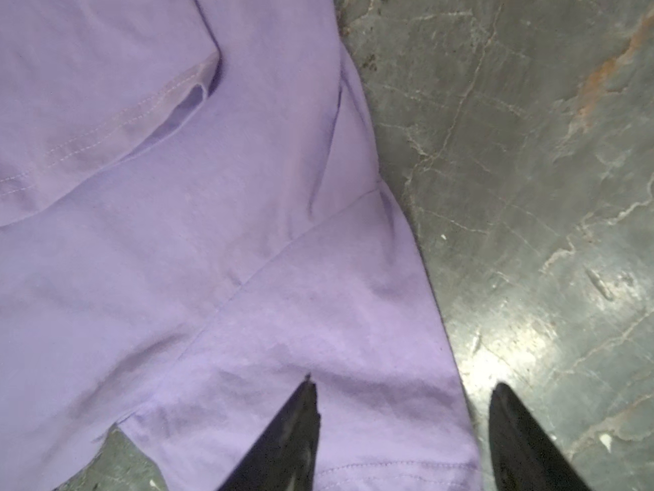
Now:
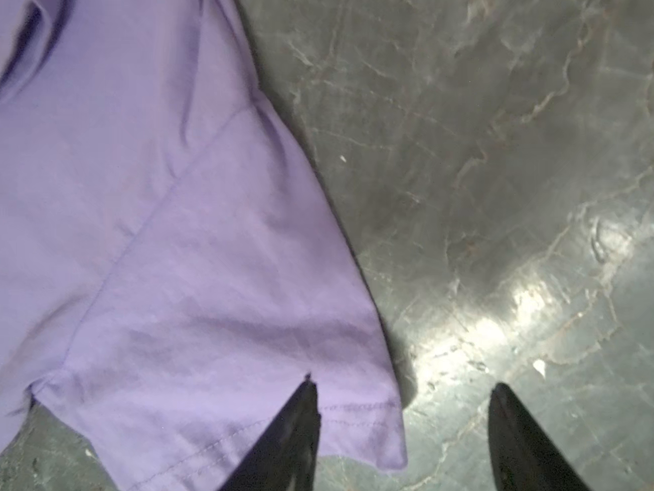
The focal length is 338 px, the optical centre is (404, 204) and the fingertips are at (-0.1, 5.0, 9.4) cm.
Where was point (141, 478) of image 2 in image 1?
out of view
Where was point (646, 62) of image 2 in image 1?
out of view
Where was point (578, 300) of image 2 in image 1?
[645, 384]
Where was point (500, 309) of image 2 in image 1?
[573, 384]
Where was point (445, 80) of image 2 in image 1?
[543, 181]
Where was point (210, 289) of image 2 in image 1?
[303, 340]
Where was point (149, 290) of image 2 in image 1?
[246, 335]
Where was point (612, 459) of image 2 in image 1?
out of view
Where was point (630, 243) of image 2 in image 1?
out of view
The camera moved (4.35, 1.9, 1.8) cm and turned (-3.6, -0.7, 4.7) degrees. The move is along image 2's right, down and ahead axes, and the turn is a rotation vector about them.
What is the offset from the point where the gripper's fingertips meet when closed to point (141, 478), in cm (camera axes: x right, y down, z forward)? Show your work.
In image 1: out of view, so can't triangulate
Depth ≈ 16.1 cm
Right of the camera ≈ -12.5 cm
Down from the camera ≈ 12.2 cm
From the fingertips = (right, down, depth) − fingertips = (-12.5, 12.2, 16.1) − (-0.1, 5.0, 9.4) = (-12.4, 7.2, 6.7) cm
If I closed now, would that point be between the fingertips? no
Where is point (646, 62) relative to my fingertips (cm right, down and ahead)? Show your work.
In image 1: out of view, so can't triangulate
Depth ≈ 11.0 cm
Right of the camera ≈ 7.9 cm
Down from the camera ≈ -4.4 cm
From the fingertips = (right, down, depth) − fingertips = (7.9, -4.4, 11.0) − (-0.1, 5.0, 9.4) = (8.0, -9.4, 1.6) cm
If I closed now, would that point be between the fingertips? no
